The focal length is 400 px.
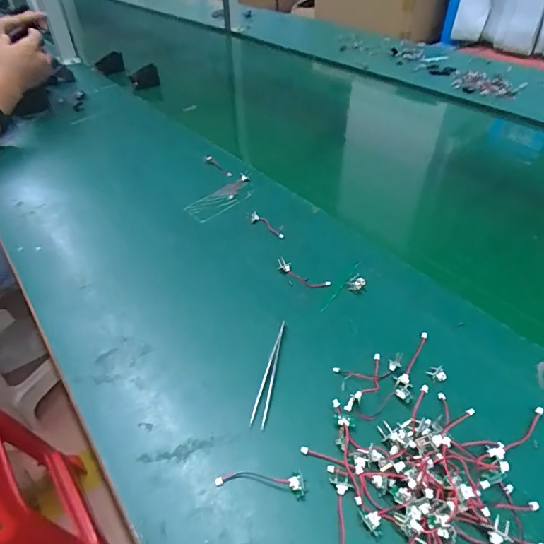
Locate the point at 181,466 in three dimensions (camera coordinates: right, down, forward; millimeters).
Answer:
(-66, 142, 288)

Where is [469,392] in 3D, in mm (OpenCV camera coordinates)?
(162, 99, 324)

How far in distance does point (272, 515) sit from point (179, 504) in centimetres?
6.4

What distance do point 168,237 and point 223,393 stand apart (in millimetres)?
271

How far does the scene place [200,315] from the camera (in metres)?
0.409

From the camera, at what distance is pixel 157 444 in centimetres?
30.0

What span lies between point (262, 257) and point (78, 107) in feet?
2.434

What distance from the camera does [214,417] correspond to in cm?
31.5

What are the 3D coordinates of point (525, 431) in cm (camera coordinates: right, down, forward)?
(19.2, 12.1, 30.0)

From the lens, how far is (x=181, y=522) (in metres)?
0.262

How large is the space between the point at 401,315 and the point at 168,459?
9.62 inches

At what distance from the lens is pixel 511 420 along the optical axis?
12.06 inches

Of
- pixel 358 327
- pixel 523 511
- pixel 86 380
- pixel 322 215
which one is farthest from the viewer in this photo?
pixel 322 215

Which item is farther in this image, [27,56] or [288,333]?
[27,56]

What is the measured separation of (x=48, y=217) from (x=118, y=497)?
0.410 m

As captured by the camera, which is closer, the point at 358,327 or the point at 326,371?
the point at 326,371

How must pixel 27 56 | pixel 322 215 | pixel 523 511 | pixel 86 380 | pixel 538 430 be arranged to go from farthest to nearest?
pixel 27 56 > pixel 322 215 > pixel 86 380 > pixel 538 430 > pixel 523 511

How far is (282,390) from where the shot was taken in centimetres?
33.0

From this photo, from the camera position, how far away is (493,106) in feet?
3.085

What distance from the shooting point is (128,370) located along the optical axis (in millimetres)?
350

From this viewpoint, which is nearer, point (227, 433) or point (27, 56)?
point (227, 433)

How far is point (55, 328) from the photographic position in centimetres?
39.0

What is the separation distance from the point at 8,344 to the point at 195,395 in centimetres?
145.2
